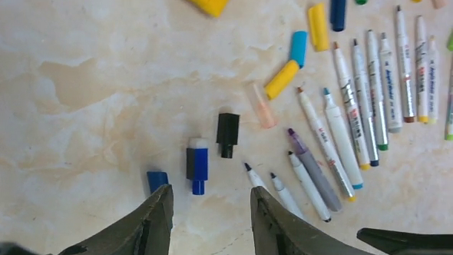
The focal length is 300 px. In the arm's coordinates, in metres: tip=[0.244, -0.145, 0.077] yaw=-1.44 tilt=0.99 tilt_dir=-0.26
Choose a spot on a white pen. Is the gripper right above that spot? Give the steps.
White pen: at (344, 77)
Going straight down, the gripper lands at: (164, 184)
Offset right in the picture ≈ 0.181 m
Offset up in the picture ≈ 0.096 m
Picture right, in the arm's axes = (cos(yaw), sin(yaw)) = (cos(-1.44), sin(-1.44)) = (0.130, -0.991)
Picture up, in the arm's axes = (-sin(yaw), cos(yaw)) = (0.991, 0.130)
Move = offset right · picture right + offset up · picture up = 0.181 · (0.130, -0.991) + 0.096 · (0.991, 0.130) = (0.119, -0.167) m
New position = tip + move = (0.244, -0.145) + (0.119, -0.167) = (0.363, -0.312) m
Distance to move = √(0.119² + (-0.167)²) = 0.205 m
Lined up (within 0.02 m)? 0.205 ≥ 0.02, so no
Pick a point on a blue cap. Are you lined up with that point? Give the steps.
Blue cap: at (298, 43)
Going straight down, the gripper lands at: (164, 184)
Offset right in the picture ≈ 0.116 m
Offset up in the picture ≈ 0.117 m
Picture right, in the arm's axes = (cos(yaw), sin(yaw)) = (cos(-1.44), sin(-1.44)) = (0.130, -0.991)
Picture up, in the arm's axes = (-sin(yaw), cos(yaw)) = (0.991, 0.130)
Move = offset right · picture right + offset up · picture up = 0.116 · (0.130, -0.991) + 0.117 · (0.991, 0.130) = (0.131, -0.100) m
New position = tip + move = (0.244, -0.145) + (0.131, -0.100) = (0.375, -0.245) m
Distance to move = √(0.131² + (-0.100)²) = 0.165 m
Lined up (within 0.02 m)? 0.165 ≥ 0.02, so no
